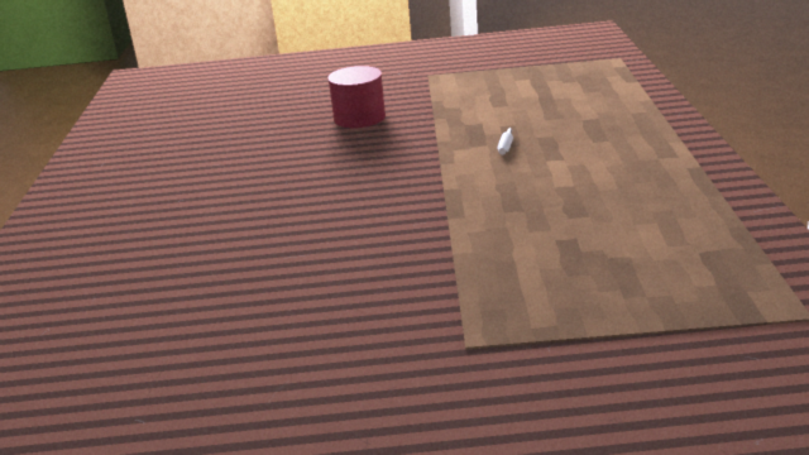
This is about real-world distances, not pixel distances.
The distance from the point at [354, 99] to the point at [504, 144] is 176 millimeters.
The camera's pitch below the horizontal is 29 deg.
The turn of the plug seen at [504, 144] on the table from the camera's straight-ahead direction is 17 deg.
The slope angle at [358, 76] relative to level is 1 deg.
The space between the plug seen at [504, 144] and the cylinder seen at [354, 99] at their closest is 144 millimeters.
